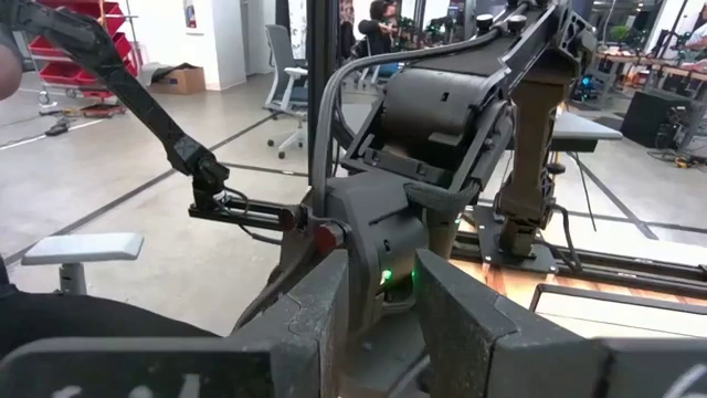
1. in the picture how much farther away point 40,180 is than point 381,216
[mm]
2425 mm
2. What is the depth value of point 90,196? [mm]
2444 mm
3. Camera-to-point 447,70 range? [mm]
220 mm
4. How far off is point 500,64 from whoever took this picture? [mm]
224 mm
5. If I'm looking through this camera, how far away is point 460,334? [mm]
73 mm
6. In this picture, how far from the camera is point 143,71? [mm]
4945 mm
